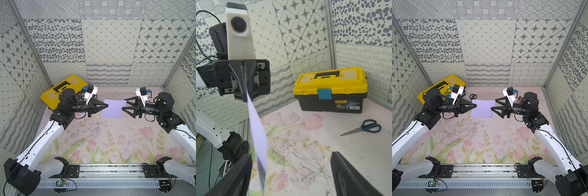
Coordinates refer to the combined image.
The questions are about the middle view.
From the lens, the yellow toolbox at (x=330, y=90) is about 529 mm away.
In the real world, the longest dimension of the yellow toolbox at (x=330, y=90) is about 349 mm.
